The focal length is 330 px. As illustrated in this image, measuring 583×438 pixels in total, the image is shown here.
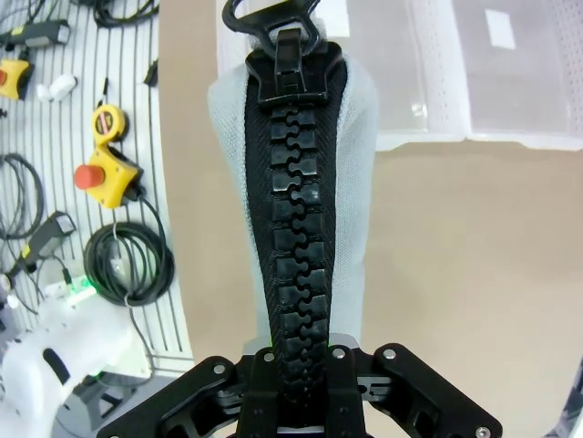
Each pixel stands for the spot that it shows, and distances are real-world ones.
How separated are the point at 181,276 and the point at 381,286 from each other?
235mm

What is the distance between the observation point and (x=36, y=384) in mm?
312

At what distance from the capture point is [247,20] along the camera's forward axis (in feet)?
0.327

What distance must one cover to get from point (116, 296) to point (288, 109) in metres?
0.536

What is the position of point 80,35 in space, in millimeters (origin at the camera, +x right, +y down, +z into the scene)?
(-409, -368, 471)

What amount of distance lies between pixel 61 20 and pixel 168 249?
0.503m

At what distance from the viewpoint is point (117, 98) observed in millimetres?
490

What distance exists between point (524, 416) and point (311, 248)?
56.1 centimetres

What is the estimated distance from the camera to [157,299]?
51.4 cm

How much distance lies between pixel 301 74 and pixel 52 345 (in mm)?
503

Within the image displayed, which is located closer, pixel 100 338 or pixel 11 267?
pixel 100 338

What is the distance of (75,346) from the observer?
0.407 m

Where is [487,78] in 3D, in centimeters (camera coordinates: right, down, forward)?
(22.4, -16.8, 30.6)

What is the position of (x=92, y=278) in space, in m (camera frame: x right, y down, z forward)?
(-0.350, 0.093, 0.505)

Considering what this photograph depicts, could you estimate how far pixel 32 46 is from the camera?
450 mm

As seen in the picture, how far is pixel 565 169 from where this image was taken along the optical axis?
313 mm

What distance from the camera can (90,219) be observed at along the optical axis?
530 millimetres

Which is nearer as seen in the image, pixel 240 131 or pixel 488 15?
pixel 240 131

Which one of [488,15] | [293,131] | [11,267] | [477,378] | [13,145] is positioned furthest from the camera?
[11,267]

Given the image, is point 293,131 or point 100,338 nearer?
point 293,131

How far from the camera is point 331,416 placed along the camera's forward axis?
0.075 m

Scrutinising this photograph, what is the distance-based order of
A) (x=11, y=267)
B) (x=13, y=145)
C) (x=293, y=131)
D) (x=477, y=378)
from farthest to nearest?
(x=11, y=267) → (x=13, y=145) → (x=477, y=378) → (x=293, y=131)

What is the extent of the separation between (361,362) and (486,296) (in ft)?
1.085
